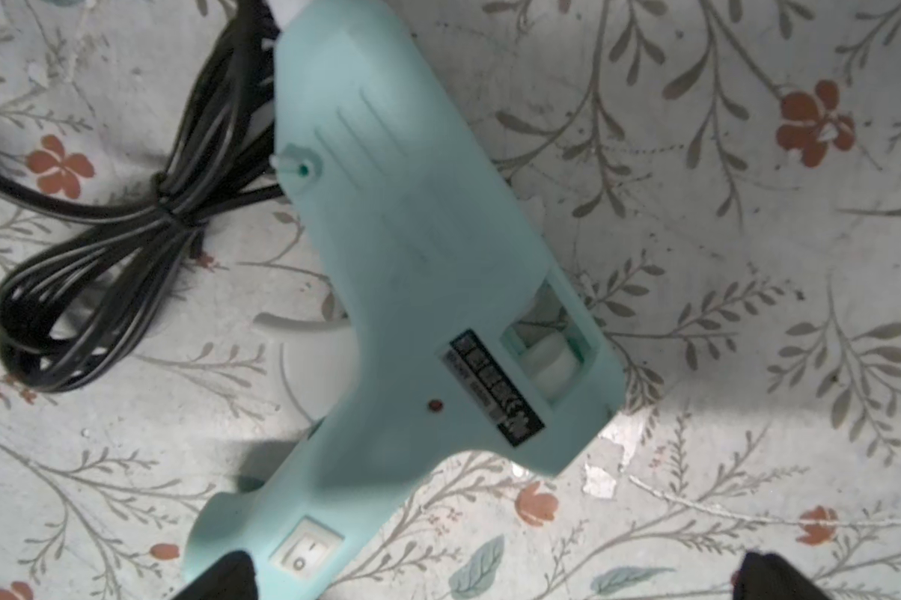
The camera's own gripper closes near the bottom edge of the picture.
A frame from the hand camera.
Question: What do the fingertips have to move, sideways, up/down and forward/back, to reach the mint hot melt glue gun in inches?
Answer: Left by 0.5 inches; up by 1.9 inches; forward by 1.0 inches.

